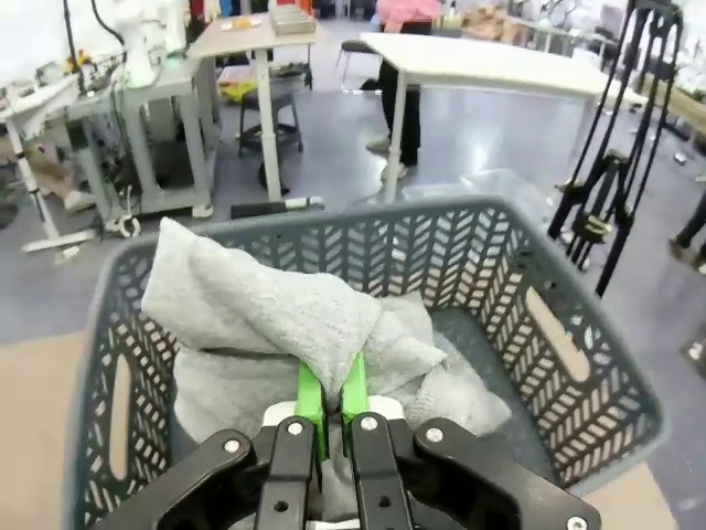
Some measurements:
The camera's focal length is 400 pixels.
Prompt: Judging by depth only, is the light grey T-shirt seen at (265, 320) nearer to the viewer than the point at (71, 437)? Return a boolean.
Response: True

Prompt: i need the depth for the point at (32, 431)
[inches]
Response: 10.1 in

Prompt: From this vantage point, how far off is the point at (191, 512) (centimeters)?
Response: 7.8 cm

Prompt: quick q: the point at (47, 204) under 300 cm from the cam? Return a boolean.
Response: True

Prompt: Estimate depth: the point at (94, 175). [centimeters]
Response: 165.1 cm

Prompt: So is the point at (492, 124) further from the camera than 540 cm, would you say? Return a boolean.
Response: False

